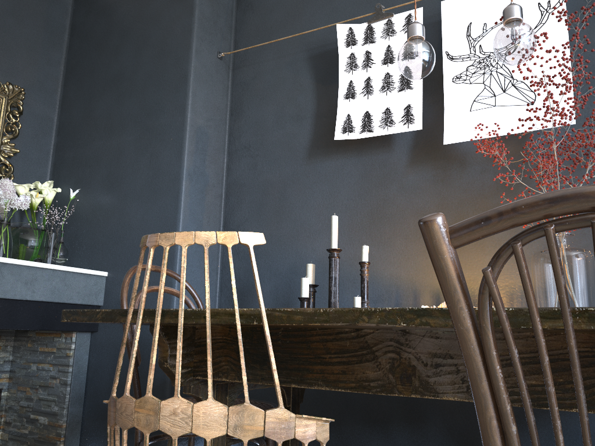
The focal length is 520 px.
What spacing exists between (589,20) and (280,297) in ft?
5.51

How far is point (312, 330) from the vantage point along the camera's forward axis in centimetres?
116

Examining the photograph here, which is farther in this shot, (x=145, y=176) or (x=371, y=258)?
(x=145, y=176)

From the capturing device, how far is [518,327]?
714mm

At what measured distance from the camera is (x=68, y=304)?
8.10 feet

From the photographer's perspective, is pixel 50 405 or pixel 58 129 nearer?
pixel 50 405

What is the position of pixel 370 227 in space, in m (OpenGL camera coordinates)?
(0.32, 0.02, -2.24)

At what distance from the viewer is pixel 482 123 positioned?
1.93 meters

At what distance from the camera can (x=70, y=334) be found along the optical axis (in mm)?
2536

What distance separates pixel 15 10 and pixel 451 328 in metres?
3.19

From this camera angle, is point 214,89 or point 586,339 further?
point 214,89

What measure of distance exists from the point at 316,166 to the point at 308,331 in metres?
1.39

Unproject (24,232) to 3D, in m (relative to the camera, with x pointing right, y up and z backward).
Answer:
(-1.39, 0.00, -2.63)

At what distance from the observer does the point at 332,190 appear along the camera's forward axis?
2.38 m

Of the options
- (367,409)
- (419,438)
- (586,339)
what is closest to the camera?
(586,339)

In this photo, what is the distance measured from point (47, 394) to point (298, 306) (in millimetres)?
1335

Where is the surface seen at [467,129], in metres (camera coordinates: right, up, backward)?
(0.65, 0.39, -1.98)

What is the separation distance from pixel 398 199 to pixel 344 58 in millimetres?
705

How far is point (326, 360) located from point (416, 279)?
1.05 metres

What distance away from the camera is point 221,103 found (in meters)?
2.77

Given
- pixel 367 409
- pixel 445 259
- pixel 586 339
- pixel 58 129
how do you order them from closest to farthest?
pixel 445 259
pixel 586 339
pixel 367 409
pixel 58 129

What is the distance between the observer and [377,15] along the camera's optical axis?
2.29m

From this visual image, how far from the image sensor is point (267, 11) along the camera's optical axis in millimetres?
2806
